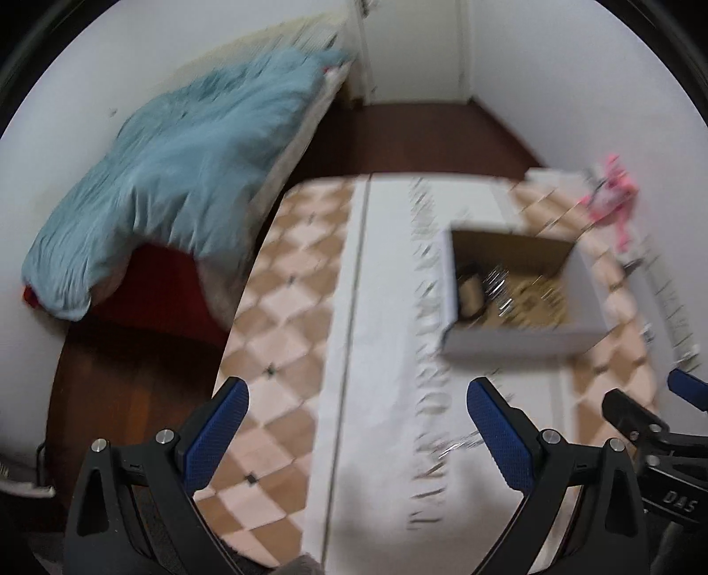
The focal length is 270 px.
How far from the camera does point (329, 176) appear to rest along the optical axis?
127.1cm

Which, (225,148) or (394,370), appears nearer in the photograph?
(394,370)

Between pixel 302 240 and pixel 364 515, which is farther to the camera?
pixel 302 240

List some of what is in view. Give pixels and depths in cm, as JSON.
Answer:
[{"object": "faint glint", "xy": [460, 445], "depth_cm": 21.0}]

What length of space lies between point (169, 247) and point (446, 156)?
1.389 m

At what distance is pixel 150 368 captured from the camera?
2.642 ft

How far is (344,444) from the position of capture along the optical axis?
22.7 centimetres

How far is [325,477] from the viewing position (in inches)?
8.28

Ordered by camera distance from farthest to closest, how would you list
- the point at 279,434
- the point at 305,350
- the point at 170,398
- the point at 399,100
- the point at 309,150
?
1. the point at 399,100
2. the point at 309,150
3. the point at 170,398
4. the point at 305,350
5. the point at 279,434

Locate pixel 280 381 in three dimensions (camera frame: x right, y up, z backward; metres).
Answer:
(-0.079, -0.084, -0.269)

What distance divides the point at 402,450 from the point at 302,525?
0.121m

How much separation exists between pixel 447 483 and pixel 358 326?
18.6cm

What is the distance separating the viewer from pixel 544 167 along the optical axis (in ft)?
3.420

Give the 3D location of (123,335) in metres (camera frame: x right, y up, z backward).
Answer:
(-1.084, -0.161, -0.915)

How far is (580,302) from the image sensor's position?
23.0cm

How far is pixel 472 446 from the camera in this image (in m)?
0.207

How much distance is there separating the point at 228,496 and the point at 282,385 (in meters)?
0.141

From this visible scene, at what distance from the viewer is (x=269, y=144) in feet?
1.562
